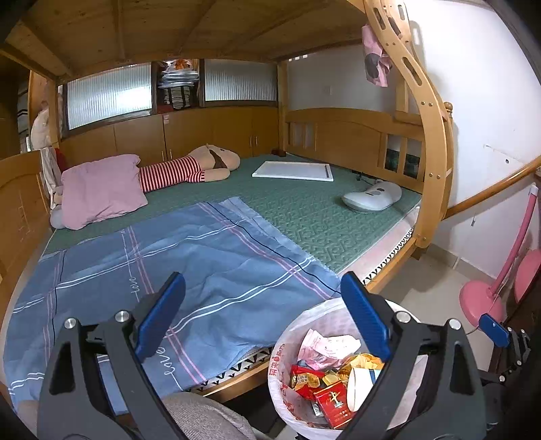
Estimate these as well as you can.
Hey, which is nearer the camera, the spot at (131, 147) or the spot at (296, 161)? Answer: the spot at (131, 147)
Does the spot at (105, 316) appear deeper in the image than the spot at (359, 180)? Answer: no
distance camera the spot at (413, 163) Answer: 98.5 cm
